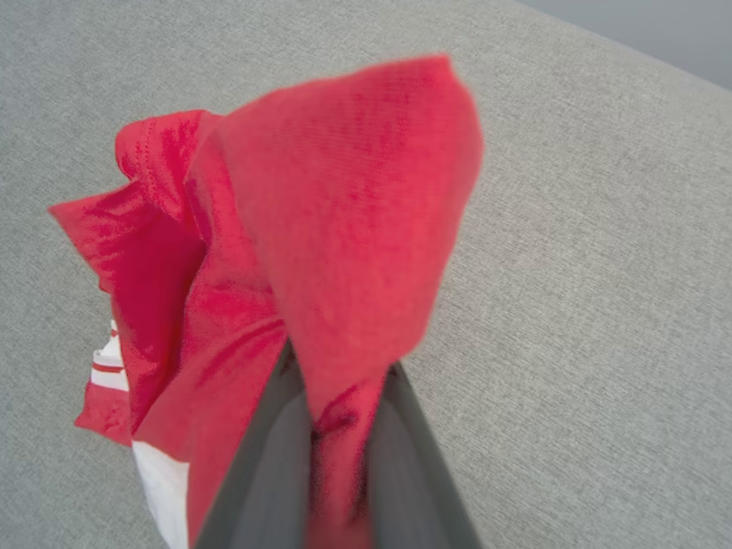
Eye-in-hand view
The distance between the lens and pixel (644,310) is 24.0 centimeters.
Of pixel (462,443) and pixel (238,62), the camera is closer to pixel (462,443).
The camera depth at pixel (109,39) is 29.5 centimeters.
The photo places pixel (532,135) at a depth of 27.8 centimeters.
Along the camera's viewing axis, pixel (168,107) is 27.3 centimeters out.
